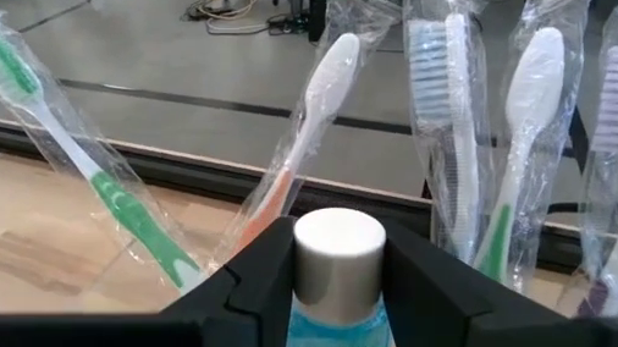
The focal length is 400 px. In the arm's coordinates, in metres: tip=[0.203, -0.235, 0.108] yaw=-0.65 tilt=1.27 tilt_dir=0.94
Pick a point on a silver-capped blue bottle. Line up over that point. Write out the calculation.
Silver-capped blue bottle: pixel (334, 281)
Going straight down, the gripper lands at: (336, 233)
Gap right in the picture ≈ -0.001 m
Gap up in the picture ≈ -0.021 m
Picture right, in the arm's axes = (cos(yaw), sin(yaw)) = (cos(-0.65), sin(-0.65)) = (0.796, -0.605)
Picture up, in the arm's axes = (-sin(yaw), cos(yaw)) = (0.605, 0.796)
Move = gap right × picture right + gap up × picture up = -0.001 × (0.796, -0.605) + (-0.021) × (0.605, 0.796) = (-0.014, -0.016) m
Target = tip + move = (0.203, -0.235) + (-0.014, -0.016) = (0.189, -0.251) m
Length of the move = √((-0.014)² + (-0.016)²) = 0.021 m
Lined up before the move (within 0.02 m)? 0.021 ≥ 0.02, so no
